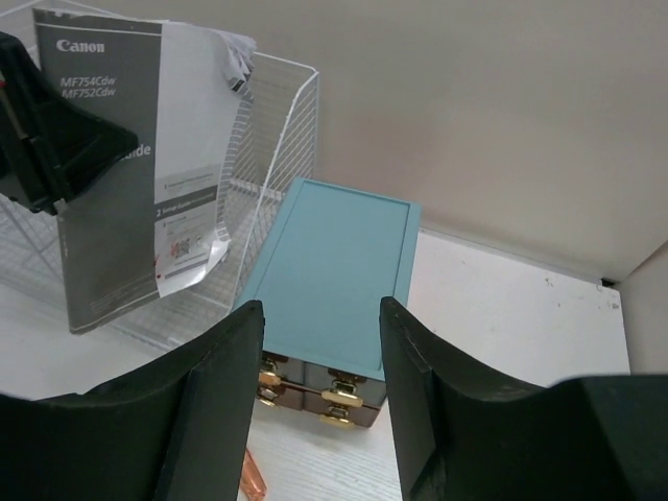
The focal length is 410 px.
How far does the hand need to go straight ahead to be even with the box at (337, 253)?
The fingertips would come level with the box at (337, 253) after a forward move of 20.7 centimeters.
